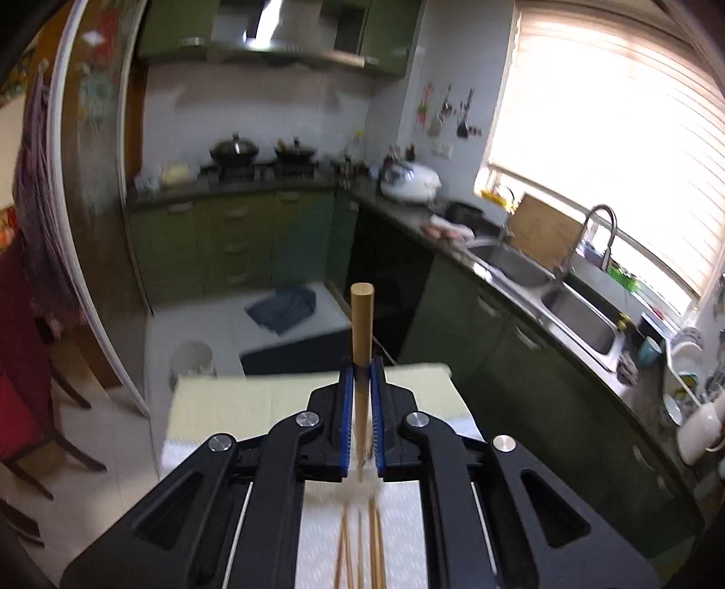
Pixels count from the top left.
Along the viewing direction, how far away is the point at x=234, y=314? 1.682 meters
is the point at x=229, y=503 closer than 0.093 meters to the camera yep
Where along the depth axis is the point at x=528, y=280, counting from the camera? 1.008 meters
